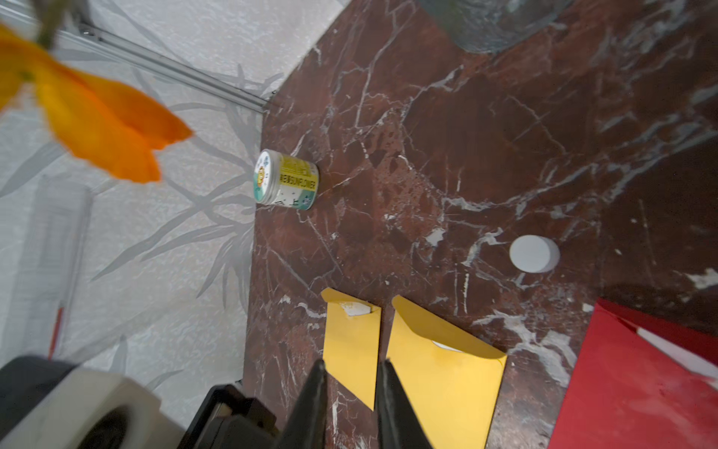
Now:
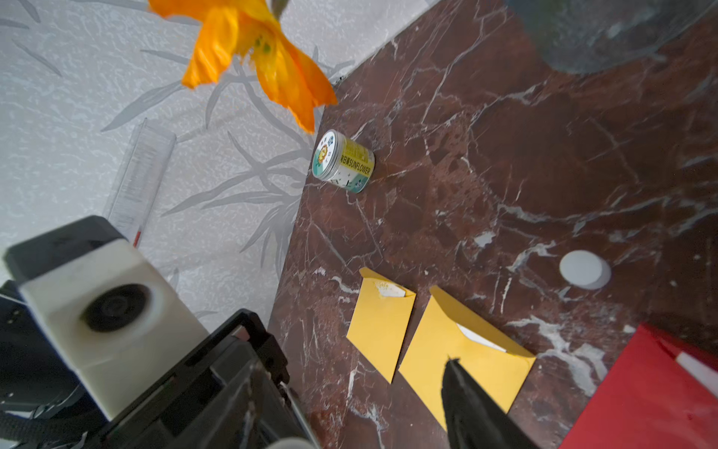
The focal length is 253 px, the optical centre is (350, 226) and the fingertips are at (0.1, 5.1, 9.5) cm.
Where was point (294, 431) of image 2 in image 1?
out of view
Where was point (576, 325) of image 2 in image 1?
[538, 313]
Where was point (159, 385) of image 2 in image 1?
out of view
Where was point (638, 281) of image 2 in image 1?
[586, 255]
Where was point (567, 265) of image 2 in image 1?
[517, 252]
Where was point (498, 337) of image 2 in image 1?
[467, 340]
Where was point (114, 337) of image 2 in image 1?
out of view
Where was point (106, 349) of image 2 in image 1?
out of view
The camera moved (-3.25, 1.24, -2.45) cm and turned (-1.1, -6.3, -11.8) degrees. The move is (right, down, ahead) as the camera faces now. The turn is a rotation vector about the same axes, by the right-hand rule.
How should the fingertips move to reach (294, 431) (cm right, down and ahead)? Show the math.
In image 1: out of view, so can't triangulate
Depth by eye ≈ 10.2 cm
Right of the camera ≈ -2.3 cm
Down from the camera ≈ 7.7 cm
From the fingertips = (right, down, depth) − fingertips = (-2.3, 7.7, 10.2) − (0.1, 5.1, 9.5) = (-2.4, 2.6, 0.7) cm
If I closed now, would that point be between the fingertips? no
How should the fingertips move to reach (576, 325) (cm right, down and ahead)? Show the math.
In image 1: (538, 313)
Lens distortion: small
Without the rotation = (538, 313) rotated by (1.1, 6.3, 11.8) degrees = (559, 358)
Shift in y = 358 − 325 = 33 px
Pixels from centre = 358 − 226 = 132 px
Depth = (focal length × move down − pixels from centre × move ahead) / shift = (253 × 1.24 − 132 × (-2.45)) / 33 = (313.72 − (-323.4)) / 33 = 637.12 / 33 = 19.3 cm
Right of the camera ≈ 17.3 cm
Down from the camera ≈ 7.1 cm
From the fingertips = (right, down, depth) − fingertips = (17.3, 7.1, 19.3) − (0.1, 5.1, 9.5) = (17.2, 2.0, 9.8) cm
If I closed now, would that point be between the fingertips? no
